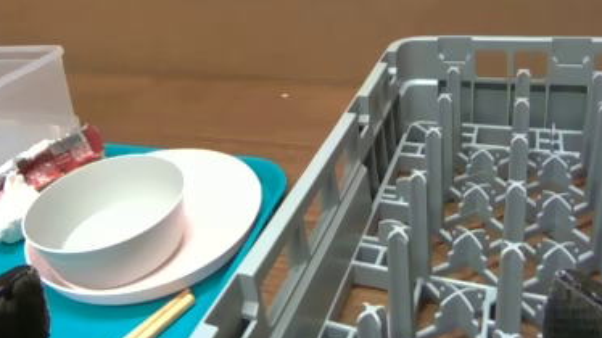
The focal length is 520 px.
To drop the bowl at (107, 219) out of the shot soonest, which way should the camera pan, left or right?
Right.

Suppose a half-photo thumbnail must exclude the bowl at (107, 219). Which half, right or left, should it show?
Right.

